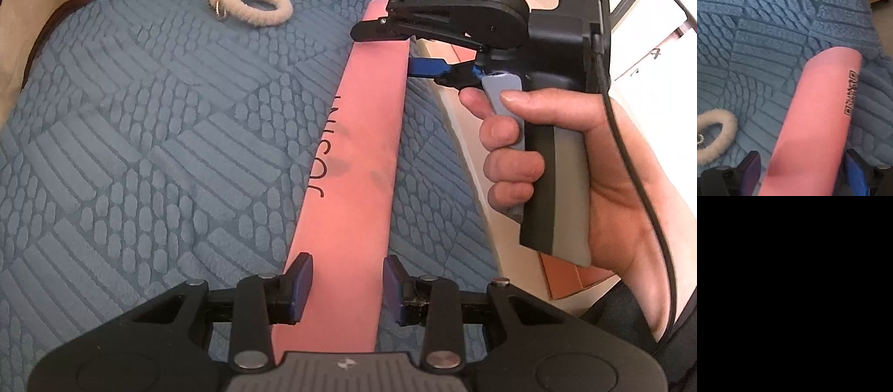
the pink mat at (814, 145) z-depth:
13.4 cm
the spot at pixel (721, 56) distance from viewpoint:
21.6 cm
the spot at pixel (704, 9) behind the spot at pixel (837, 70) (depth):
2.9 cm
depth reading for the spot at pixel (746, 23):
19.4 cm
camera-to-spot at pixel (711, 188) distance:
7.9 cm
3D dist the spot at pixel (711, 188) to the pink mat at (814, 145):
6.7 cm
the spot at pixel (801, 33)/the spot at pixel (843, 79) farther from lens:
The spot at pixel (801, 33)
point-to-point distance the spot at pixel (801, 33)–the spot at pixel (843, 79):
6.3 cm
